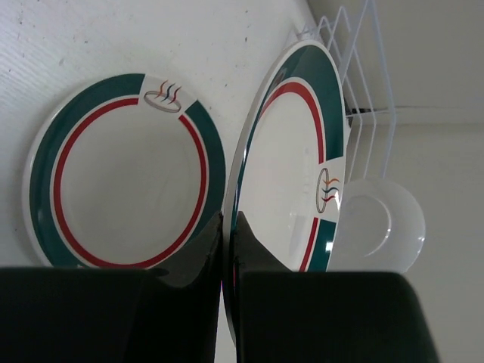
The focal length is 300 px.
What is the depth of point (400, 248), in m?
0.459
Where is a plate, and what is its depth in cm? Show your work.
Pixel: (125, 173)
Edges: (25, 170), (224, 170)
Size in the image = 224 − 25 = 199 px
True size ≈ 19.2 cm
Distance = focal length × true size / size in the image = 300 × 19.2 / 199 = 28.9 cm
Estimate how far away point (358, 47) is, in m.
0.585
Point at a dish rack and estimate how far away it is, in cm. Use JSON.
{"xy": [328, 38], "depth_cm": 56.3}
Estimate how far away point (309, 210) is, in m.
0.259
